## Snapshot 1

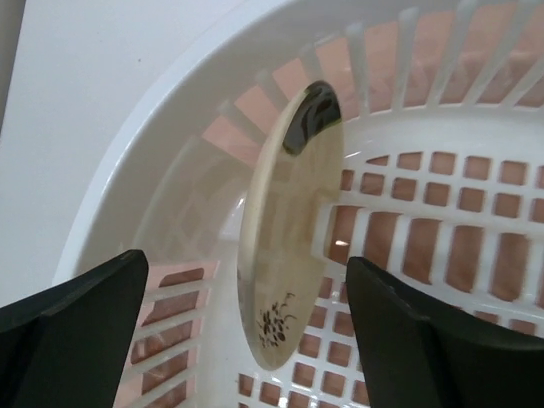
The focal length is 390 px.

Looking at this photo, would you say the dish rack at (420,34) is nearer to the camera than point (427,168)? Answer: yep
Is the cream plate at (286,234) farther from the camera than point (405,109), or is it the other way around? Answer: point (405,109)
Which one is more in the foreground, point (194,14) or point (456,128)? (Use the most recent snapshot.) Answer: point (456,128)
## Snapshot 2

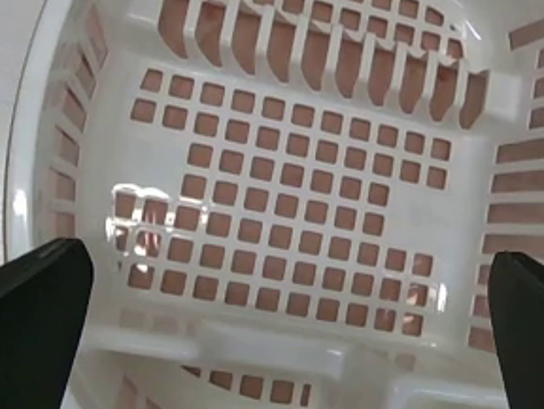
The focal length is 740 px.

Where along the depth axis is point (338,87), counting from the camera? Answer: approximately 0.530 m
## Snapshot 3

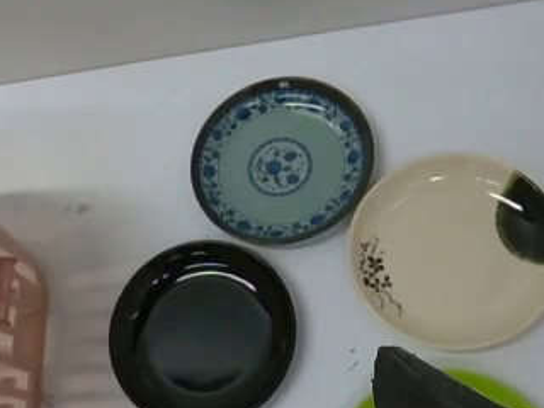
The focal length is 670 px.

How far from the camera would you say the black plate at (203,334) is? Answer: approximately 0.518 m
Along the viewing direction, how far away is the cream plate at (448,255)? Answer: approximately 0.516 m
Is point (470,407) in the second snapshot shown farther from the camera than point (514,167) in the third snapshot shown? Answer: nope
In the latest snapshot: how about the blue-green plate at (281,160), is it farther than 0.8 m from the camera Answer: nope
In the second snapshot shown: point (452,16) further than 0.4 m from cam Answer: yep
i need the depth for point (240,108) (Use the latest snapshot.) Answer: approximately 0.591 m
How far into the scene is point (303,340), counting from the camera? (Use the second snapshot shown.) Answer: approximately 0.496 m
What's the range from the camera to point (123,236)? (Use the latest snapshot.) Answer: approximately 0.572 m
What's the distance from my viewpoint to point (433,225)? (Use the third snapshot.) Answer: approximately 0.528 m
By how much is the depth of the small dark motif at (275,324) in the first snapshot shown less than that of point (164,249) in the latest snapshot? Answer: 0.362 m
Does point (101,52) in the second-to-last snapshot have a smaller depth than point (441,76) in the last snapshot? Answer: yep
